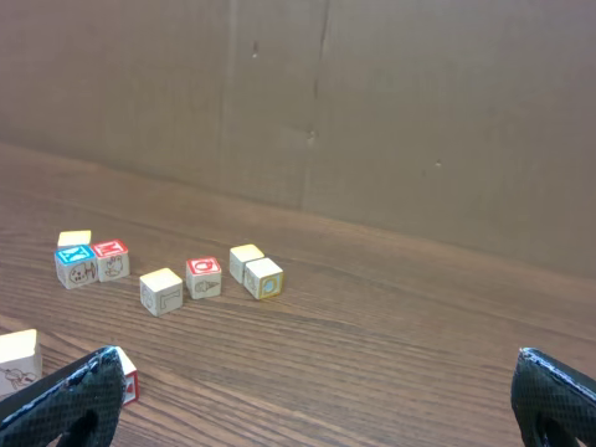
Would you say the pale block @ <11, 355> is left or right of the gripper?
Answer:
Left.
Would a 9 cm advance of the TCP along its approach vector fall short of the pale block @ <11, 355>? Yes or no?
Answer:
Yes.
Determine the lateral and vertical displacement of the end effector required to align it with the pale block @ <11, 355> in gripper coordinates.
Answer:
Left by 21.6 cm, down by 13.2 cm.
